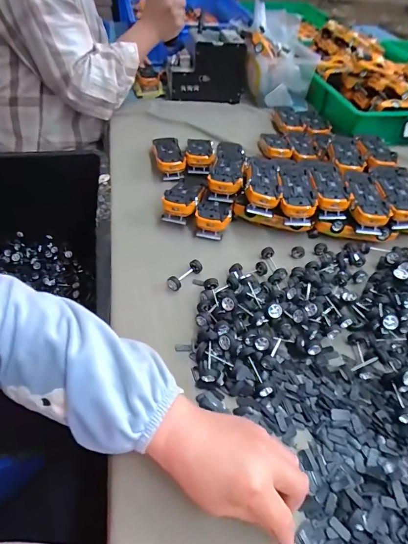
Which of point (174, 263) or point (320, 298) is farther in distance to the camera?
point (174, 263)

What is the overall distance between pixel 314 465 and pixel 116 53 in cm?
78.3

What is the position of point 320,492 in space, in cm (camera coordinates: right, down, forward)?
(10.7, 20.3, 32.5)

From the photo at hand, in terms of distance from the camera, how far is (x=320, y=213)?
0.545 meters

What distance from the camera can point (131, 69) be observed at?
764 mm

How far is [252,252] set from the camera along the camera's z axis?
530 mm

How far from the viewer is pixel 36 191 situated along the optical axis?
740 mm

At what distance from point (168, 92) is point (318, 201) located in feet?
2.009

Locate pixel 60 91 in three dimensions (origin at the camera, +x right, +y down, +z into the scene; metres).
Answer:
(-0.301, -0.380, 0.743)

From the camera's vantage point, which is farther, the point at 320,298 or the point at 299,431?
the point at 320,298

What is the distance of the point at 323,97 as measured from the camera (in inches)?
33.96

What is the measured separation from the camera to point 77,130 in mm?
854

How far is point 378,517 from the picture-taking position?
0.309 meters

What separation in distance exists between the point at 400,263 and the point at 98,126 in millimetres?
731

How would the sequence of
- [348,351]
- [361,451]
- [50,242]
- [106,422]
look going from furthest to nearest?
1. [50,242]
2. [348,351]
3. [361,451]
4. [106,422]

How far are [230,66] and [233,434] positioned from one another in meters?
0.835

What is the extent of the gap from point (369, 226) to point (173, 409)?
407 millimetres

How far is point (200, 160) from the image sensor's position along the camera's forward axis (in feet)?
2.108

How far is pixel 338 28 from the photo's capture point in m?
0.935

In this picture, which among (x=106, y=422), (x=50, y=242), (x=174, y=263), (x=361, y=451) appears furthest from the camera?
(x=50, y=242)

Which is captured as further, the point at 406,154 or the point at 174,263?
the point at 406,154

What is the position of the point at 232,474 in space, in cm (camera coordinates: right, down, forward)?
(2.1, 15.1, 26.3)

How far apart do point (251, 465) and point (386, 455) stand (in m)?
0.167
